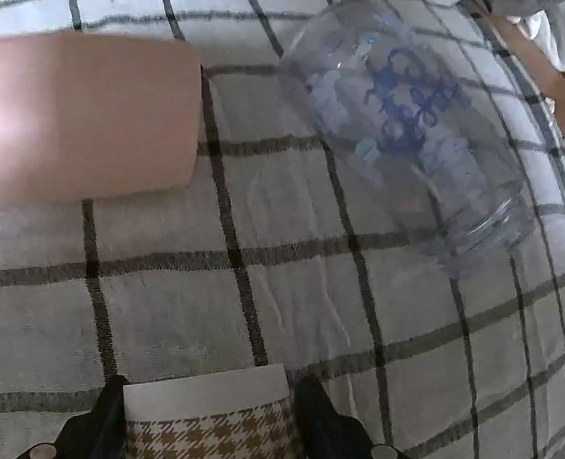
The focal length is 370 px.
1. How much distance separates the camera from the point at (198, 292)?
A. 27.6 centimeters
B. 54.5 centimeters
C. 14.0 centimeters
C
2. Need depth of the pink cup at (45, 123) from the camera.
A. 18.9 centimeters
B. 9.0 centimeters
B
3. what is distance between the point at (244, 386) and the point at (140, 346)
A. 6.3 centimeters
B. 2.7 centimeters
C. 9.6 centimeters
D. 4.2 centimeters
A
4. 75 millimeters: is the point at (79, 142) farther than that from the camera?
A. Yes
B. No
A
